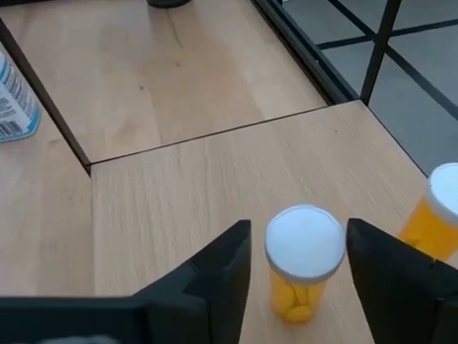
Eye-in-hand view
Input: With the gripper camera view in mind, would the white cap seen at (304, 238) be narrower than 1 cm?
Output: no
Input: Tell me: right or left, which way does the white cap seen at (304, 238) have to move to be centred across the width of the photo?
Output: left
